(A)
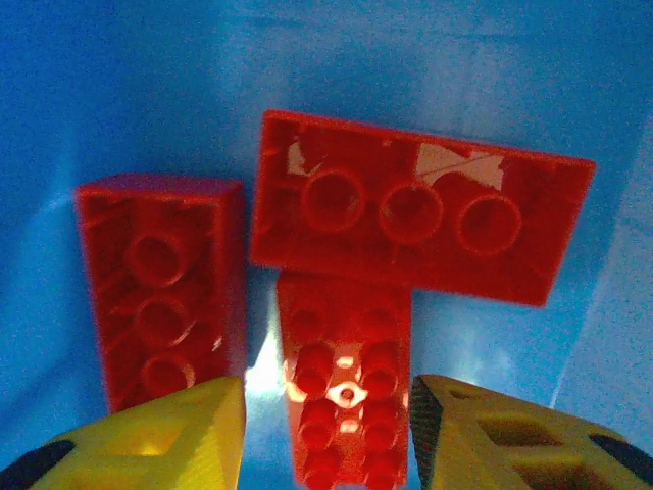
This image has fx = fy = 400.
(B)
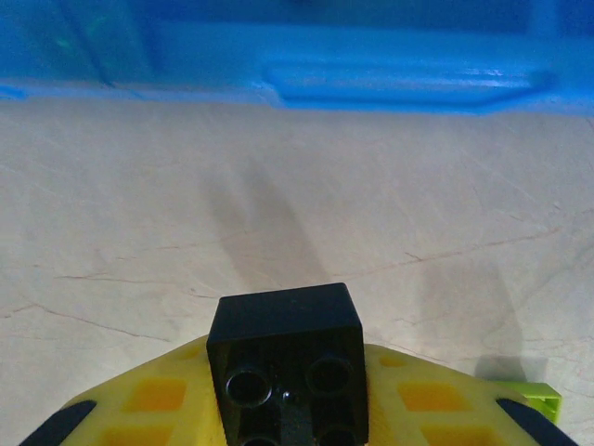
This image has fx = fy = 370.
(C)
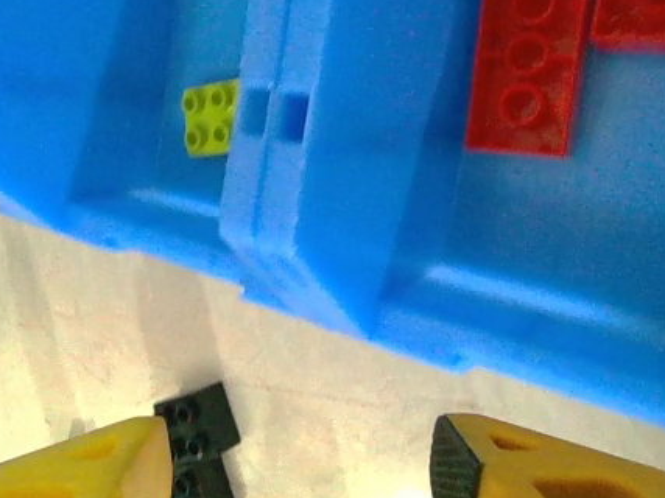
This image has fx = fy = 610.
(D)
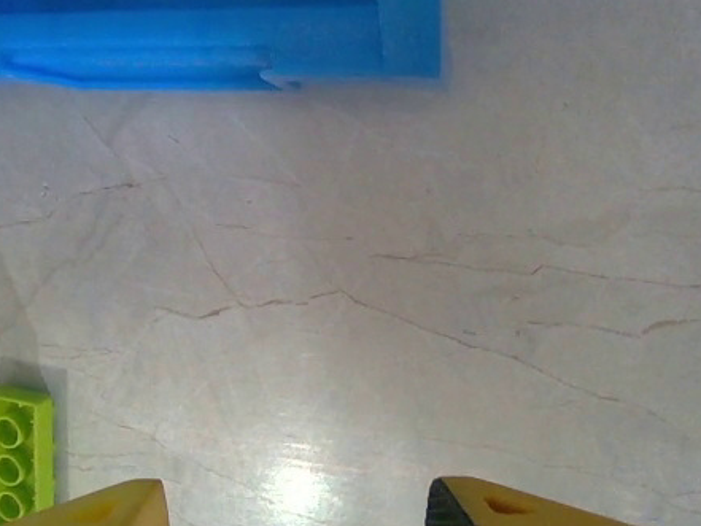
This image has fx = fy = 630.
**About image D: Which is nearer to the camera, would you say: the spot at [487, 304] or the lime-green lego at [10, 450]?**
The spot at [487, 304].

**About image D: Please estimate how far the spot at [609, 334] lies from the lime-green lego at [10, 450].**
221 mm.

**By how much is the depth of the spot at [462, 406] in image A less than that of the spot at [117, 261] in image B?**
80 mm.

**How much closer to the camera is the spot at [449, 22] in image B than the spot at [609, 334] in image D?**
55 mm.

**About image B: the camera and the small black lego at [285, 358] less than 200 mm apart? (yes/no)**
Yes.

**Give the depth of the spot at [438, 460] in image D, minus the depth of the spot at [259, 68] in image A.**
111 mm.

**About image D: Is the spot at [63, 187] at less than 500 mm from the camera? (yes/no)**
Yes.

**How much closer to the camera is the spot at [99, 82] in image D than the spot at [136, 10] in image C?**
91 mm.

